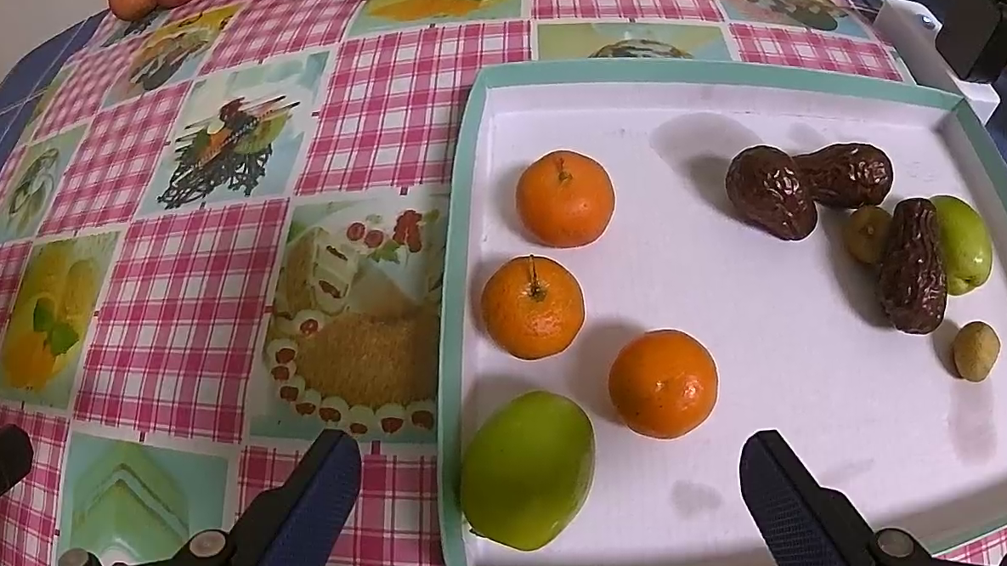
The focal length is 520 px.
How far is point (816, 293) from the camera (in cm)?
19.6
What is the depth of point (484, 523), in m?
0.137
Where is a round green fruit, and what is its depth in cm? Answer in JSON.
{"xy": [528, 469], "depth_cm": 14.0}
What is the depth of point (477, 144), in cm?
22.3
